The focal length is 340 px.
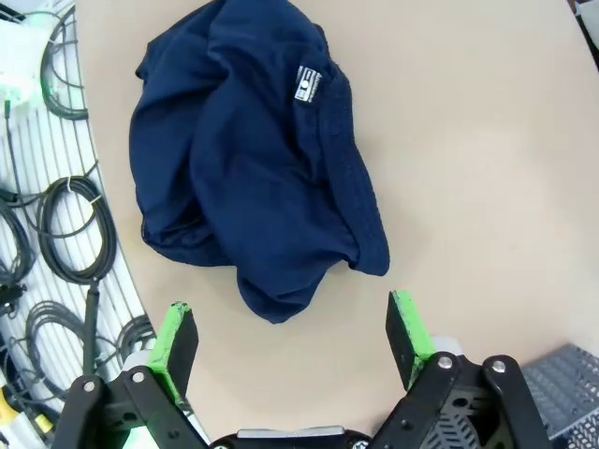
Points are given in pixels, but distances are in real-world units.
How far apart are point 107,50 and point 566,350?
0.64 meters

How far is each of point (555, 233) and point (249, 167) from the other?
319mm

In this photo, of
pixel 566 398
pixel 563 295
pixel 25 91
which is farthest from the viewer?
pixel 25 91

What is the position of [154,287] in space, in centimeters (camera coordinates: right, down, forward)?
(-15.2, 5.7, 33.4)

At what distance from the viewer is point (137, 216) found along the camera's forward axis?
1.066ft

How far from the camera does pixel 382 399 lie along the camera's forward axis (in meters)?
0.33

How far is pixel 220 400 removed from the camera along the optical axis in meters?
0.35

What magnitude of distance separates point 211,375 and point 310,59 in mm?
325

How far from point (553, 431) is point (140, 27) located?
56.7 centimetres

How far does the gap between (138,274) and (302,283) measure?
0.19 m

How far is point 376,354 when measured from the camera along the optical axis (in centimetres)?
32.7

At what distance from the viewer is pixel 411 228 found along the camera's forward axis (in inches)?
12.07

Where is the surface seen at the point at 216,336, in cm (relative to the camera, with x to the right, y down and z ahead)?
(-8.6, 10.7, 33.6)

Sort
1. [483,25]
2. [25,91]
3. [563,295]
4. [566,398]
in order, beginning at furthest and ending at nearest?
[25,91] > [563,295] > [483,25] > [566,398]

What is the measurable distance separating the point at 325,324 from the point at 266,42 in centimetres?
25.8

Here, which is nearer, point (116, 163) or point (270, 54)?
point (270, 54)

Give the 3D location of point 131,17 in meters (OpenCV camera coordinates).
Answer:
(-0.188, -0.241, 0.294)

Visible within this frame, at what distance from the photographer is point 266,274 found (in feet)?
0.81

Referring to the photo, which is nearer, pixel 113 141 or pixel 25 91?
pixel 113 141

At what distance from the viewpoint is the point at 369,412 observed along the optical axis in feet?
1.10

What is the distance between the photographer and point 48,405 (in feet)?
1.79

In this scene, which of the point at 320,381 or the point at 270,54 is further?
the point at 320,381

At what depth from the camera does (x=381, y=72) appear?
0.29 m
